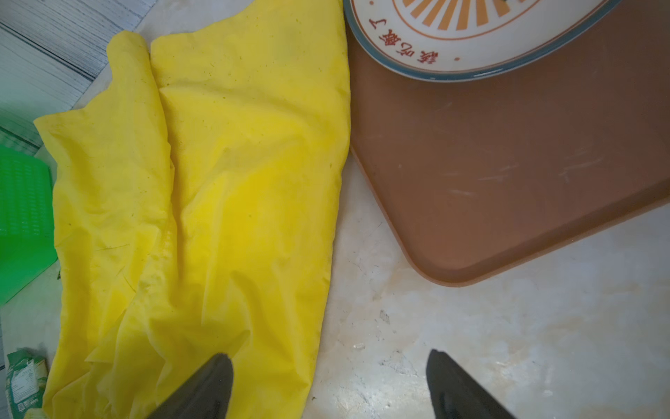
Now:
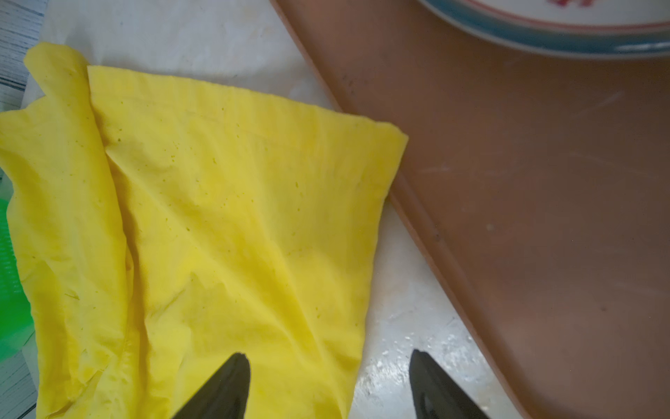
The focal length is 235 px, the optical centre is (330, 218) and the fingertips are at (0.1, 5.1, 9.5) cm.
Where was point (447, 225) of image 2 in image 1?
[380, 167]
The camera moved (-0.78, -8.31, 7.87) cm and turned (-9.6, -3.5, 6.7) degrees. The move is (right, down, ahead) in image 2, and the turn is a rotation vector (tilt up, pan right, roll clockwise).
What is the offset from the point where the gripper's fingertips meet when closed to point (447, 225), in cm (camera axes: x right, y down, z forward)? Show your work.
Match in image 1: (380, 167)
Lens distortion: small
Without the rotation = (380, 167) rotated by (9.6, 3.5, -6.7) degrees = (389, 116)
Parallax in y = 116 - 225 = -109 px
Pixels from centre = 116 - 218 = -102 px
Depth = (focal length × move down - pixels from centre × move ahead) / parallax = (235 × (-8.31) - (-102) × 7.87) / (-109) = (-1952.85 - (-802.74)) / (-109) = -1150.11 / (-109) = 10.6 cm
Right of the camera = (x - centre x) × depth / focal length = (447 - 330) × 10.6 / 235 = 5.3 cm
Down from the camera = (y - centre y) × depth / focal length = (225 - 218) × 10.6 / 235 = 0.3 cm
Offset = (right, down, depth) - fingertips = (5.3, 0.3, 10.6) - (0.1, 5.1, 9.5) = (5.2, -4.8, 1.1) cm
Between the fingers? no
